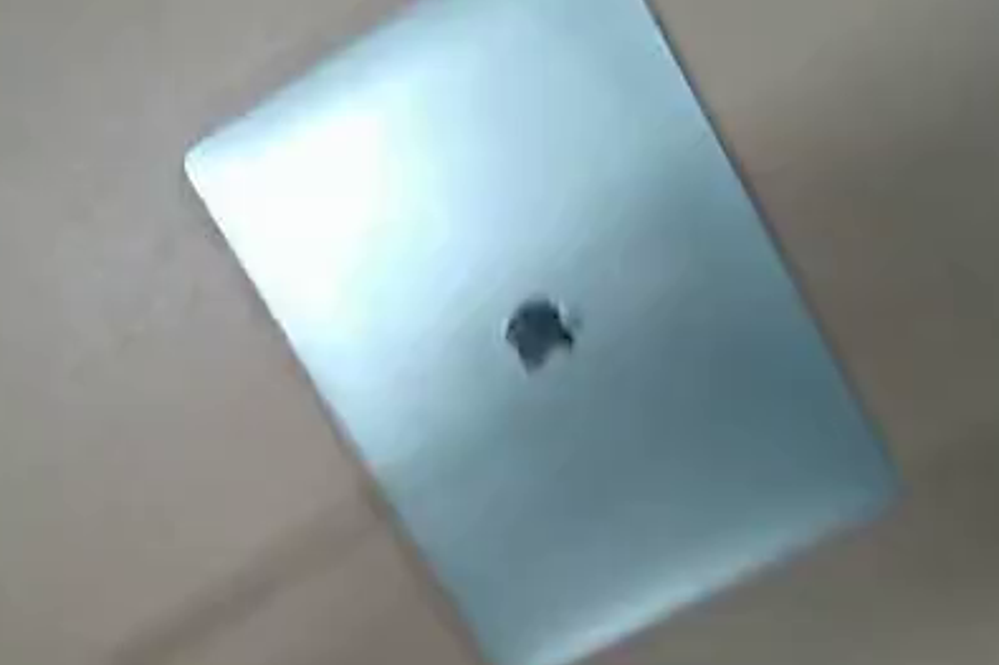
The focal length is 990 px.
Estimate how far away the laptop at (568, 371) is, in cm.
47.8
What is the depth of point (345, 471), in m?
0.491
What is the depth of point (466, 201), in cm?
45.7
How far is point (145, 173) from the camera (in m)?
0.466
